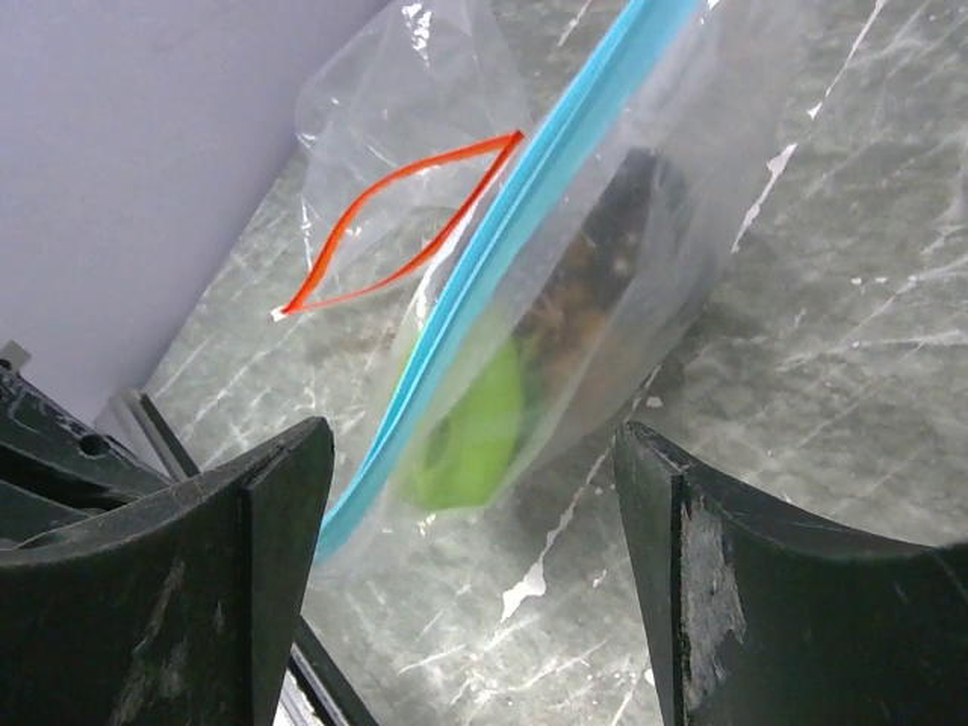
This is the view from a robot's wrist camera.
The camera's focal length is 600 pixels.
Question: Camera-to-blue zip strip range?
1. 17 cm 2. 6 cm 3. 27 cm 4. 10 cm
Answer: 1

